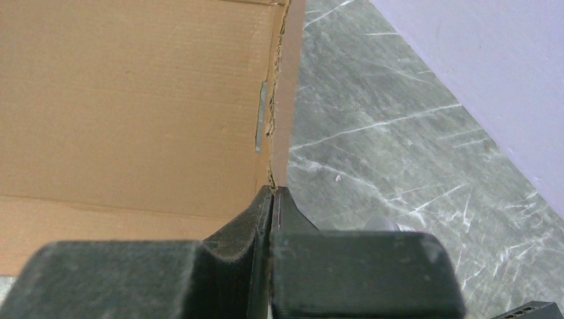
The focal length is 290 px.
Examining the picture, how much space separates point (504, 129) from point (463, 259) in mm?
207

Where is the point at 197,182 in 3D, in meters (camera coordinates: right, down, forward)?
(-0.076, 0.021, 0.245)

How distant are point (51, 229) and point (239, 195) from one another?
157 millimetres

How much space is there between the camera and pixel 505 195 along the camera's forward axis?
39.1 centimetres

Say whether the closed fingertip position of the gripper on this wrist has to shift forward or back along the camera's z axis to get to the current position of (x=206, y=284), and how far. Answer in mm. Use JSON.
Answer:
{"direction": "back", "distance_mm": 112}

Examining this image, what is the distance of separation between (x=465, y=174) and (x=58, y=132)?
46.2 centimetres

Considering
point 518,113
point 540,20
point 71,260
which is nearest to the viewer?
point 71,260

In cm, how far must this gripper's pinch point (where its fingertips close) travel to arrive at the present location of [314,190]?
17.7

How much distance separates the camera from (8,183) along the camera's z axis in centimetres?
24.0

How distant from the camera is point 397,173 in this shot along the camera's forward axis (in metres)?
0.359

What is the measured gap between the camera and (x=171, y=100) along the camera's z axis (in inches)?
9.52

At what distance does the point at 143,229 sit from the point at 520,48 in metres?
0.474

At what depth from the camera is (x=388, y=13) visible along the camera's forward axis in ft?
1.543

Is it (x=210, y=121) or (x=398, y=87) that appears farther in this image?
(x=398, y=87)

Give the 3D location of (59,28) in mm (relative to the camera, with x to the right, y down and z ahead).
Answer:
(-194, -110, 243)

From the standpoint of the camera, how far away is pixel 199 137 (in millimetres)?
243

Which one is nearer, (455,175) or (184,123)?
(184,123)

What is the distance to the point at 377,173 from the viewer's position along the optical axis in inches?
13.82

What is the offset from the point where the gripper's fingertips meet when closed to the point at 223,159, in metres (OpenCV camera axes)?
(-0.048, -0.017, 0.094)

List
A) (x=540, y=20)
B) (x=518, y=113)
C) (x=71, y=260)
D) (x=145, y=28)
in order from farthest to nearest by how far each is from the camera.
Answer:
(x=518, y=113) > (x=540, y=20) > (x=145, y=28) > (x=71, y=260)

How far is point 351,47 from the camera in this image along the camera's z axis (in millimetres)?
425

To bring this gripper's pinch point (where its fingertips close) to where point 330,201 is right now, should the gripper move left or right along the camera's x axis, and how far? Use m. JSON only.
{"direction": "right", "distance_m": 0.053}

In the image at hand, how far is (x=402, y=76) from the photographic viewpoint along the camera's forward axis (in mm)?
429

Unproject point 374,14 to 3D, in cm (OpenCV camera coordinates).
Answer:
(14.2, -23.4, 46.9)

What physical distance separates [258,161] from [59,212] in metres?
0.173

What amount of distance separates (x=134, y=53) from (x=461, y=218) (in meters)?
0.402

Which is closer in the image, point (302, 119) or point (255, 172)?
point (255, 172)
